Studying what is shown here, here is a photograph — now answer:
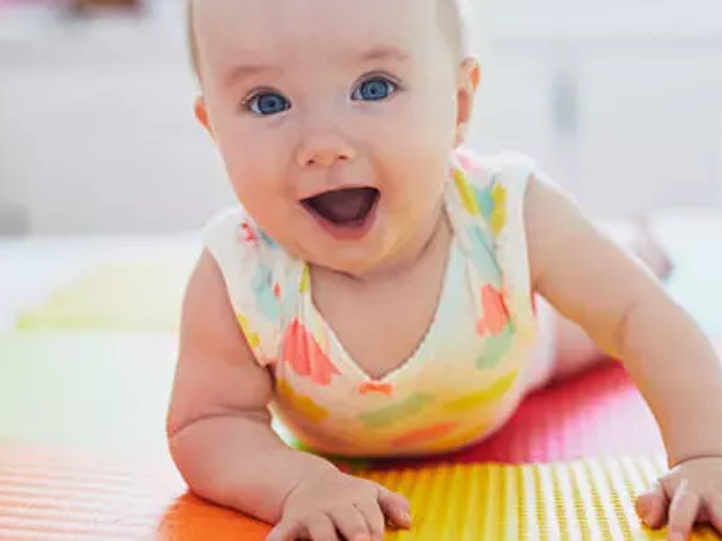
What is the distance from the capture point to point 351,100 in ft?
2.46

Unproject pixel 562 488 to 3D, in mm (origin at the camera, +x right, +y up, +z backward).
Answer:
(125, -135, -785)

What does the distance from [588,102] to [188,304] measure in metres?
1.75

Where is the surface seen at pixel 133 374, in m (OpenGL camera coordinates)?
(-0.21, -0.10, -1.20)

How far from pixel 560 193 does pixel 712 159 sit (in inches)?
68.2

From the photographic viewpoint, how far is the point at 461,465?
87 centimetres

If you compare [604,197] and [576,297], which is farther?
[604,197]

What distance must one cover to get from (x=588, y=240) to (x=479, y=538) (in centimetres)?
25

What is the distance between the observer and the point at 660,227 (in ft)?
6.62

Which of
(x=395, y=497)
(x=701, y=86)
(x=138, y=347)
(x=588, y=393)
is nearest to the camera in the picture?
(x=395, y=497)

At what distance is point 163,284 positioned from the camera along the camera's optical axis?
1631 mm

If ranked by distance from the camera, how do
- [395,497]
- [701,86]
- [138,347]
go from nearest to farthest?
[395,497]
[138,347]
[701,86]

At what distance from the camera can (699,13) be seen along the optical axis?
2550 millimetres

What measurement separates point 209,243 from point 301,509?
0.23 meters

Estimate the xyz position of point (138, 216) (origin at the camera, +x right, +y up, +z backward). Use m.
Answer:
(-0.45, 0.11, -2.60)

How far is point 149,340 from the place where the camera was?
135 centimetres

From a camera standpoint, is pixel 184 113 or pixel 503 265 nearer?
pixel 503 265

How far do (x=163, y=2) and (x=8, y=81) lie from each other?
355 millimetres

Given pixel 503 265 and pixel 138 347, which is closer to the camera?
pixel 503 265

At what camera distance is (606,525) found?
0.71 meters

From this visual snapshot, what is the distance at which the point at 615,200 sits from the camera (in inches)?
99.1

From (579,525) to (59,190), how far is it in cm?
205

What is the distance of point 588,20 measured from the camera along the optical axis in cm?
250
